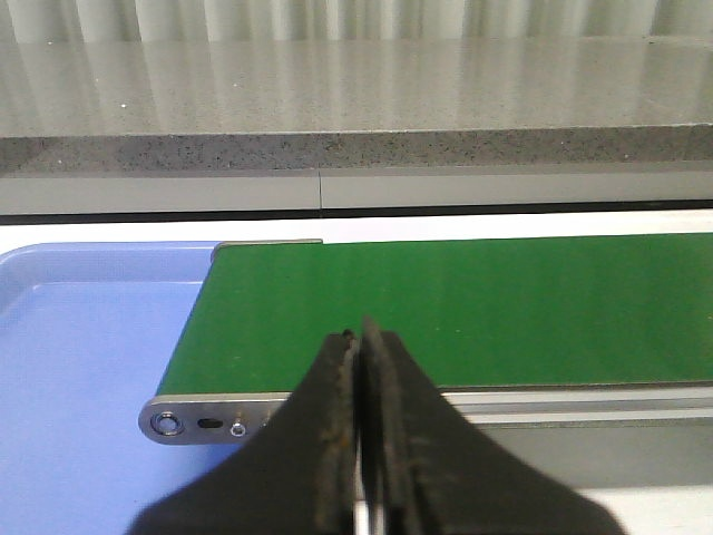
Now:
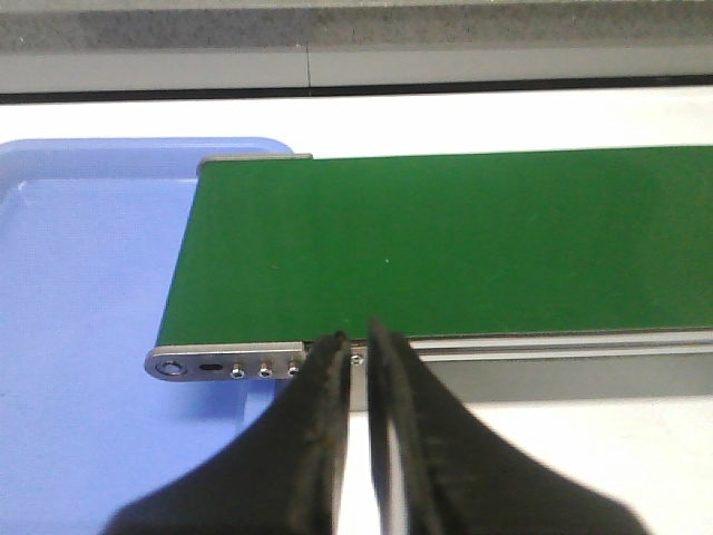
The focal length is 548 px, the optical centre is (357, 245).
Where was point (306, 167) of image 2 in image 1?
[317, 249]
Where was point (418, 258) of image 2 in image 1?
[430, 321]
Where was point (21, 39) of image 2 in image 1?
[59, 161]
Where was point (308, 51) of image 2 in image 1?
[319, 176]
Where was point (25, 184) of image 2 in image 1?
[39, 286]
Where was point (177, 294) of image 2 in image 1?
[181, 353]
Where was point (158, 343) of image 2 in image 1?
[157, 394]
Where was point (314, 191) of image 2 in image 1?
[324, 268]
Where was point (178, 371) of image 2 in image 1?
[175, 429]
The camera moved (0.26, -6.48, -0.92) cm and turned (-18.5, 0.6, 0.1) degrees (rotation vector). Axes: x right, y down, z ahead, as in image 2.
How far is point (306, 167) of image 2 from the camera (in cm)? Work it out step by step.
Match in image 1: (317, 249)
Lens distortion: small
Corrected for the turn = (317, 249) rotated by (18.5, -0.6, -0.1) degrees = (309, 66)
Shift in y = 66 - 167 = -101 px
Pixels from centre = 66 - 245 = -179 px
Depth = (focal length · move down - pixels from centre · move ahead) / shift = (548 · (-6.48) - (-179) · (-0.92)) / (-101) = (-3551.04 - 164.68) / (-101) = -3715.72 / (-101) = 36.8 cm
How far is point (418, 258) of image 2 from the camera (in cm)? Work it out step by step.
Match in image 1: (430, 321)
Lens distortion: small
Corrected for the turn = (430, 321) rotated by (18.5, -0.6, -0.1) degrees = (425, 142)
Shift in y = 142 - 258 = -116 px
Pixels from centre = 142 - 245 = -103 px
Depth = (focal length · move down - pixels from centre · move ahead) / shift = (548 · (-6.48) - (-103) · (-0.92)) / (-116) = (-3551.04 - 94.76) / (-116) = -3645.8 / (-116) = 31.4 cm
